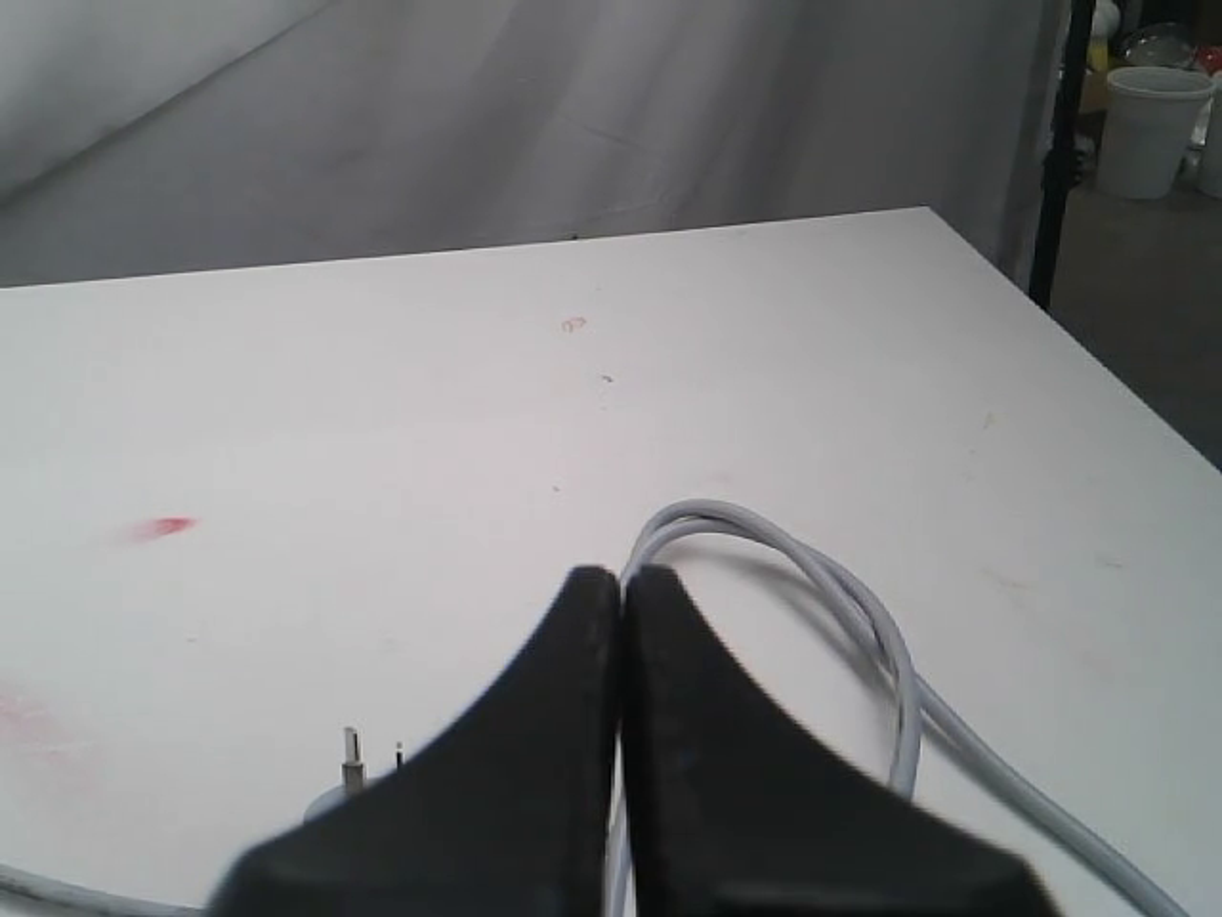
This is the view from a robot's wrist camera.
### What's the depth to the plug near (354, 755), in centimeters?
27.7

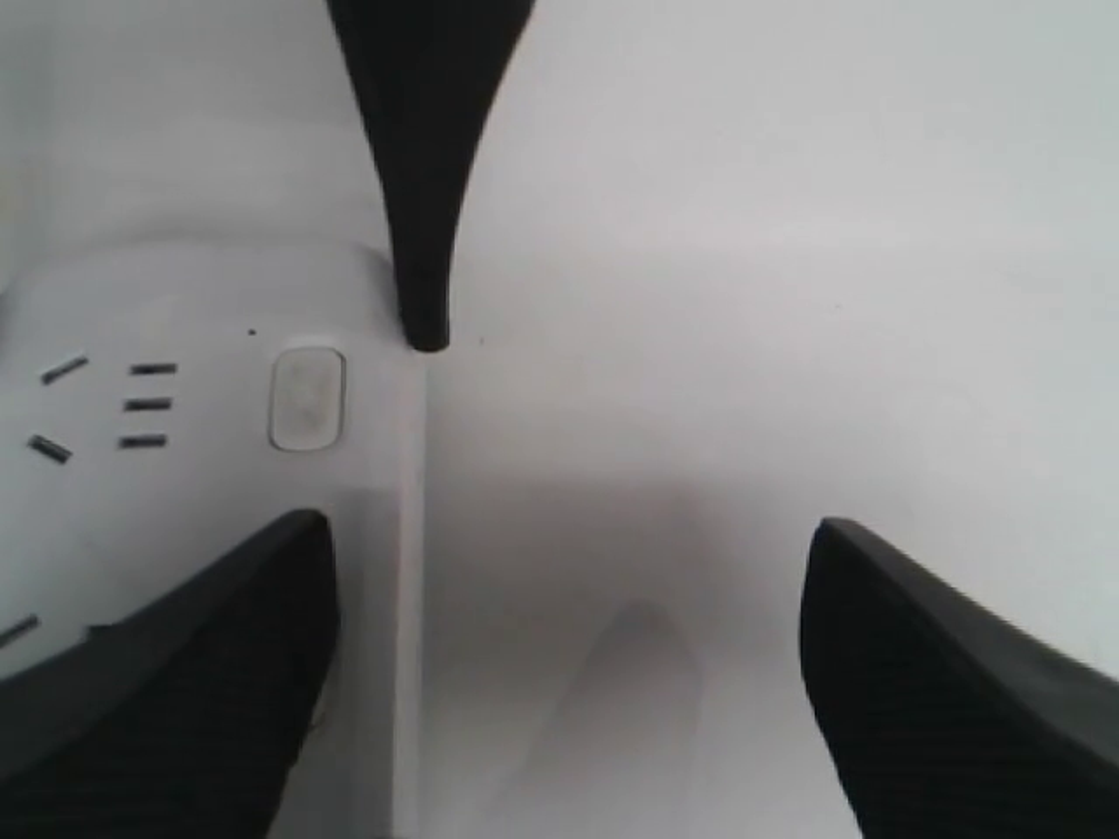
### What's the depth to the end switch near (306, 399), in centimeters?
12.9

